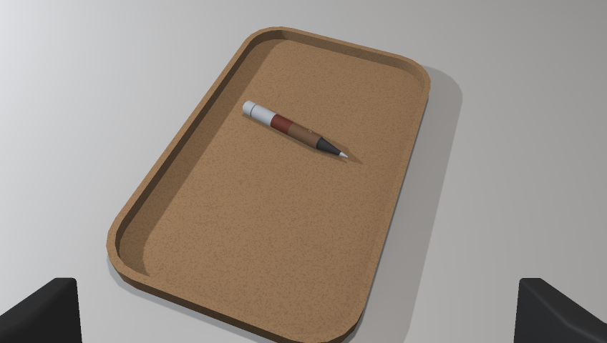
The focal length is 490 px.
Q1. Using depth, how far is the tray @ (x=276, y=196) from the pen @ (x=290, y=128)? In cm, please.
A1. 5.5 cm

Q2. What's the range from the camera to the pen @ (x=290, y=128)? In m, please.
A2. 0.351 m

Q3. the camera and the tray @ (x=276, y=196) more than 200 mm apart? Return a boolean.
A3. true

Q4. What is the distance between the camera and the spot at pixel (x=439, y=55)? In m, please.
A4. 0.429 m

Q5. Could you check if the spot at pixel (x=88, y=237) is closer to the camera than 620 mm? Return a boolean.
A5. true

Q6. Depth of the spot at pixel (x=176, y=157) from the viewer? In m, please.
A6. 0.342 m

